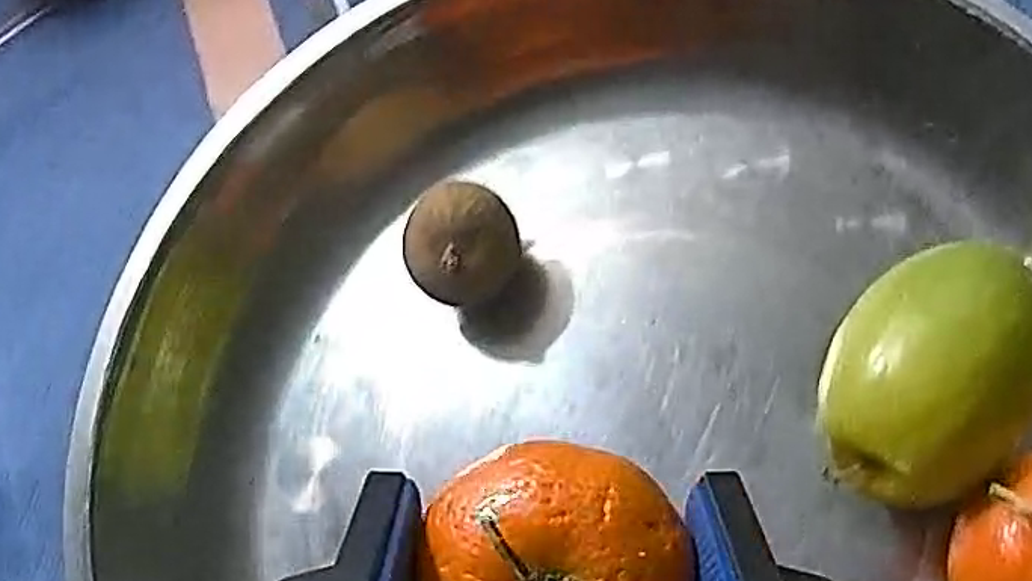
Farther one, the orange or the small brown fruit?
small brown fruit
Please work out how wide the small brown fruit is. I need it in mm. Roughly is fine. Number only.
27
